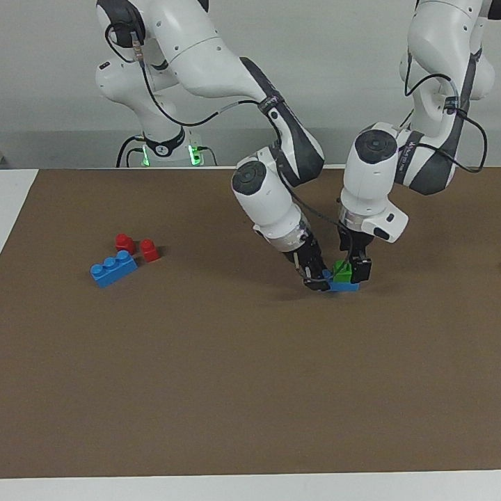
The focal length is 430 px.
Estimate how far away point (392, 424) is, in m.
0.84
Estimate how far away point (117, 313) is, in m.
0.96
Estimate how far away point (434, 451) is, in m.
0.81
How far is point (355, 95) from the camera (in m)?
1.78
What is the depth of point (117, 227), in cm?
110.3
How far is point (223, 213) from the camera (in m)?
1.14
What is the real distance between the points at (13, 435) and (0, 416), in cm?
5.2
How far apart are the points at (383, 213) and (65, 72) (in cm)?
148.8
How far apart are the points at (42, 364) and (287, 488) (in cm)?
56.3
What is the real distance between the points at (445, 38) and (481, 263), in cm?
54.4
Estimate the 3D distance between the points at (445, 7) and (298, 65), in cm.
101.9
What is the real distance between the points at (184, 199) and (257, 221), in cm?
45.7
